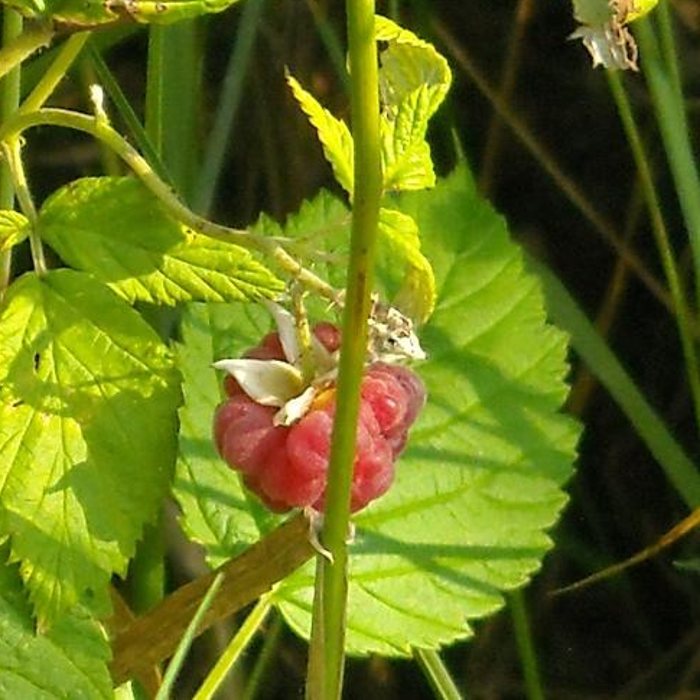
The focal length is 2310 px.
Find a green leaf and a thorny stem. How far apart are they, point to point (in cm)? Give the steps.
Green leaf: at (446, 459), depth ≈ 24.1 cm
Thorny stem: at (150, 182), depth ≈ 18.0 cm
Difference in the image plane ≈ 3.6 cm
Depth difference = 24.1 − 18.0 = 6.1 cm
Total distance = √(difference in the image plane² + depth difference²) = √(3.6² + 6.1²) = 7.1 cm
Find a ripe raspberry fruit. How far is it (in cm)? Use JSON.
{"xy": [311, 425], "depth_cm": 17.4}
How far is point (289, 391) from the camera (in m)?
0.180
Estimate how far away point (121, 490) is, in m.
0.181
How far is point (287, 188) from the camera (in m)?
0.320
